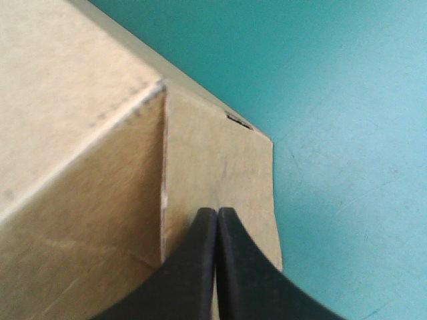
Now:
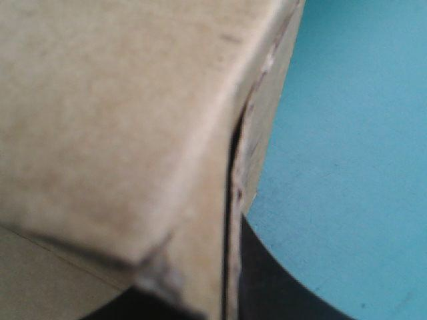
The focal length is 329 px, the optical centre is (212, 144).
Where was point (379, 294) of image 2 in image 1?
out of view
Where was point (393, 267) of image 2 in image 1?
out of view
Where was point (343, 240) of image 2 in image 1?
[409, 259]
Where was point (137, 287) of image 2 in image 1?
on the gripper
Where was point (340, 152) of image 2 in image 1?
[406, 152]
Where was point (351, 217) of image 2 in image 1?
[420, 231]
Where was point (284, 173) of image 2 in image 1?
[334, 182]
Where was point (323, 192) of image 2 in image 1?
[384, 203]
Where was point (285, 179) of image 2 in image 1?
[336, 189]
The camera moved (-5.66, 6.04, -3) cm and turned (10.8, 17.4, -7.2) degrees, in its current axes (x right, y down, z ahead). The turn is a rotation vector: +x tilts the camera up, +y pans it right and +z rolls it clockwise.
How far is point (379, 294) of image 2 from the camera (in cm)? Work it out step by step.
In image 1: out of view, so can't triangulate
Depth: about 26.2 cm
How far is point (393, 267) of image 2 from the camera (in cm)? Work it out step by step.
In image 1: out of view, so can't triangulate
Depth: about 26.9 cm
